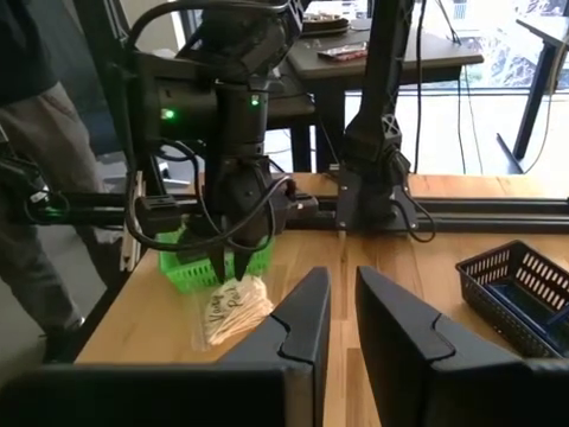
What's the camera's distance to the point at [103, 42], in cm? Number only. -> 49.9
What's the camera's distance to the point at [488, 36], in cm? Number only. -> 308.9
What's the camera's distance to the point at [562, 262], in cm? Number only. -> 52.3
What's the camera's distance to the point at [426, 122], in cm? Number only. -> 309.6
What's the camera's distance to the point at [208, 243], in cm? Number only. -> 36.1
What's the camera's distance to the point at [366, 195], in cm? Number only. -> 60.9
